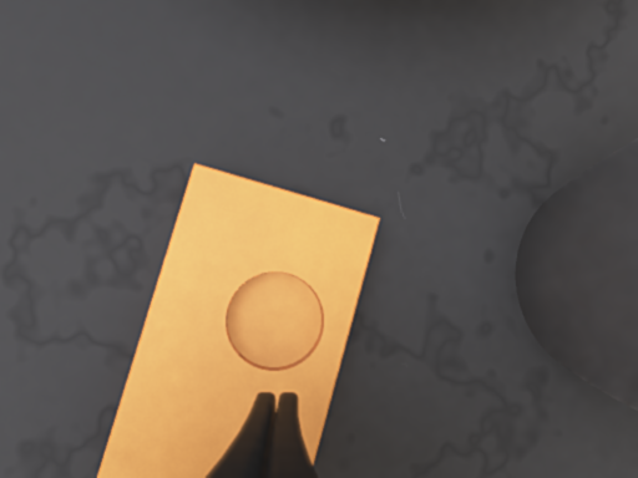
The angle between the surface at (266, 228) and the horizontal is 0 degrees.
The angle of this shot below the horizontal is 83 degrees.
